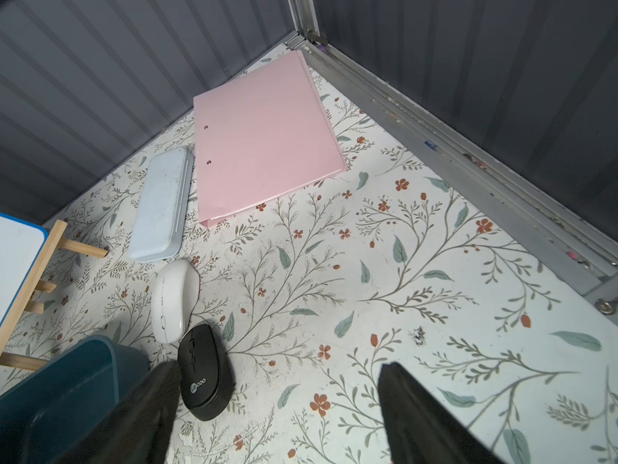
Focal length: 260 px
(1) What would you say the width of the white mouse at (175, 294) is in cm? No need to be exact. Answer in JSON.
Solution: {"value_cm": 6}
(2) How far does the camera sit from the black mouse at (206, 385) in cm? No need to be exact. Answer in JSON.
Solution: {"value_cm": 29}
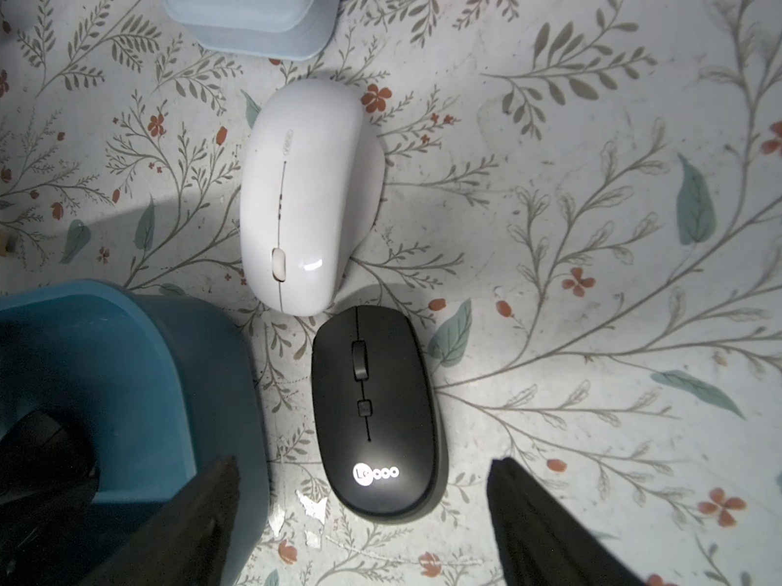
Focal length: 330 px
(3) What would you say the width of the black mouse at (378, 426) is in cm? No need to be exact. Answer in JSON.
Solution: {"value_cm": 6}
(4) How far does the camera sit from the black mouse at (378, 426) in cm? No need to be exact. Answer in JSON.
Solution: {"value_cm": 14}
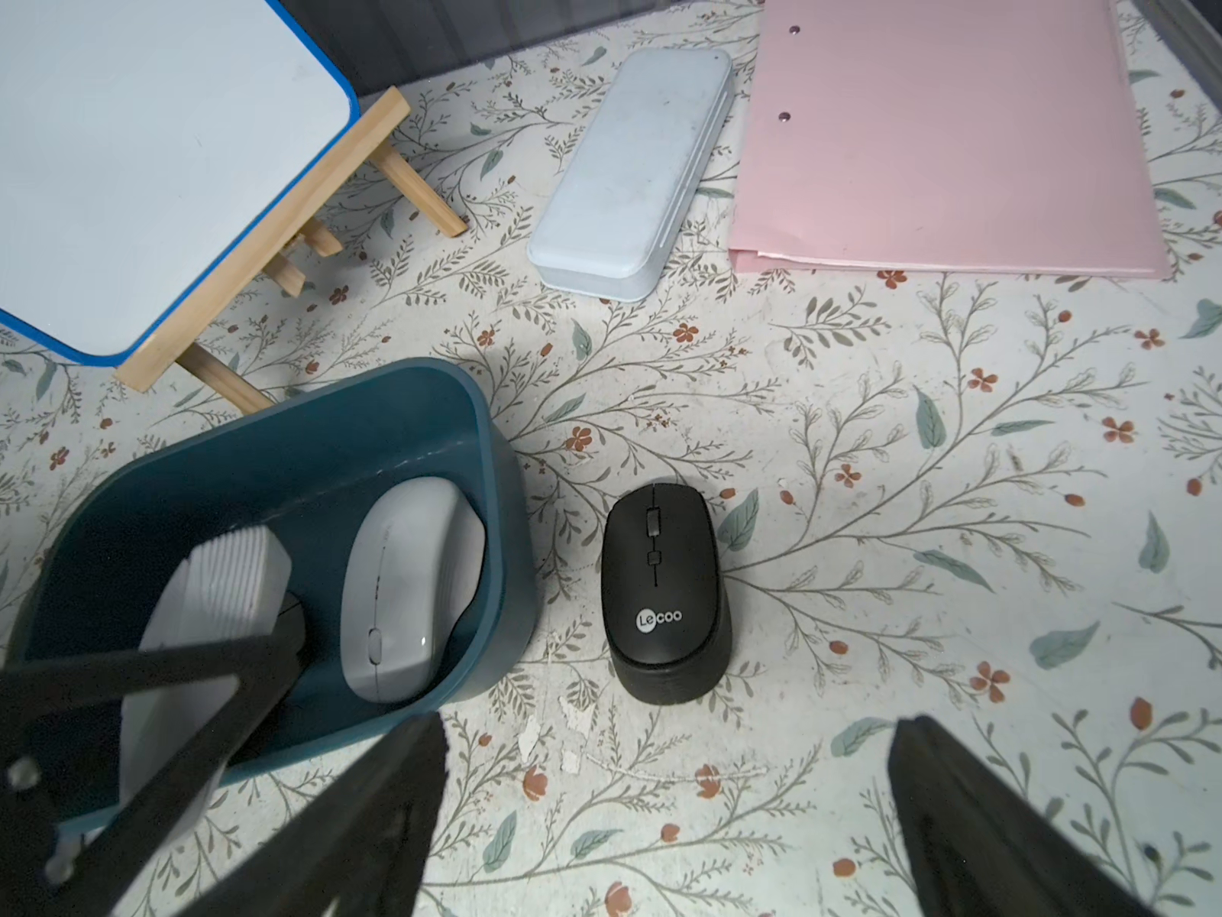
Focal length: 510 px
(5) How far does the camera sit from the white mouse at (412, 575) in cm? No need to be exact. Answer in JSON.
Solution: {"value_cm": 26}
